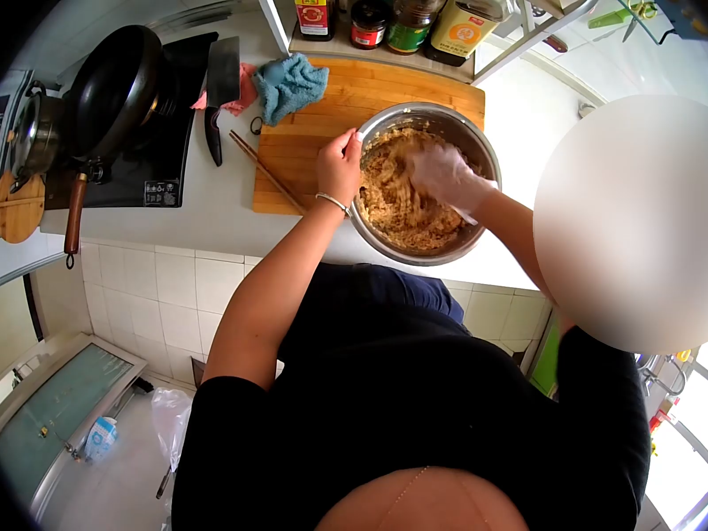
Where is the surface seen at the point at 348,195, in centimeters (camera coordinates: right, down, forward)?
(-0.8, -9.0, 34.4)

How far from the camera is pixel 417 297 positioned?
38.2 cm

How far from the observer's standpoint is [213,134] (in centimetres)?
44.4

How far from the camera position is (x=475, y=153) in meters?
0.399

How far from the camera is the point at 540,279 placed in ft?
0.932

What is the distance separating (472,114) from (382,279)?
38.1 cm

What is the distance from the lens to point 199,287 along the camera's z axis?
4.184 feet

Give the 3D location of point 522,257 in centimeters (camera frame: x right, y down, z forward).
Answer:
(21.2, -1.1, 29.7)

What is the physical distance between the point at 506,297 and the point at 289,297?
4.624 feet

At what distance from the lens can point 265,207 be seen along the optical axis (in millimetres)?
483

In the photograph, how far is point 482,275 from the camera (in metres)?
0.622

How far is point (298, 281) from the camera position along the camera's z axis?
1.069 feet

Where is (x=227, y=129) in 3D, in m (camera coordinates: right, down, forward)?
(-0.257, -0.273, 0.455)

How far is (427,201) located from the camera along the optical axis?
0.472 metres
